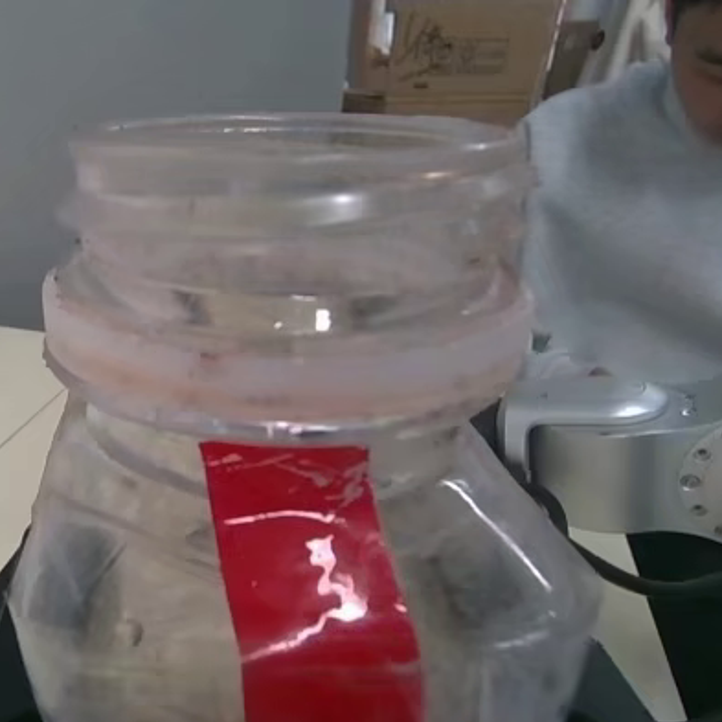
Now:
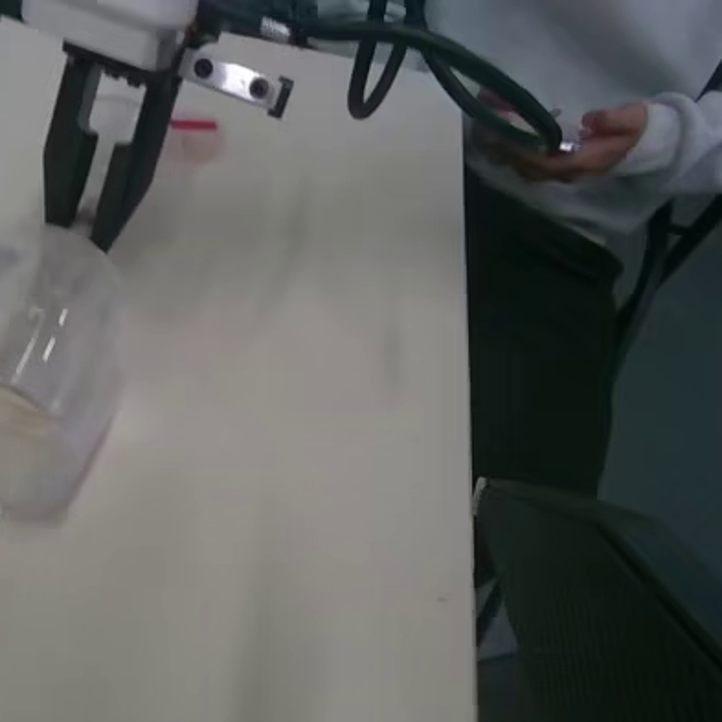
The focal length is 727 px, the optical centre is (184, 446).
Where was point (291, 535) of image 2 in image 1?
out of view
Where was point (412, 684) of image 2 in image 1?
out of view
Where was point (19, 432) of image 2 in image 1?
out of view
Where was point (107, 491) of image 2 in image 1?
out of view
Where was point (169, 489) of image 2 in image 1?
out of view
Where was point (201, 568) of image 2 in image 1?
out of view
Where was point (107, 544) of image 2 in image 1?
out of view
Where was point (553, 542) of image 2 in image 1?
on the gripper
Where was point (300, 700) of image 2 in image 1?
out of view
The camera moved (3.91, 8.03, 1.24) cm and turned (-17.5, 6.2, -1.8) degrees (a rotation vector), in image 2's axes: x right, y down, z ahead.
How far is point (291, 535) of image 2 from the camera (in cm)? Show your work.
Match in image 1: out of view, so can't triangulate
Depth by eye ≈ 23.9 cm
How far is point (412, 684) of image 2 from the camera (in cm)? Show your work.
Match in image 1: out of view, so can't triangulate
Depth by eye ≈ 20.7 cm
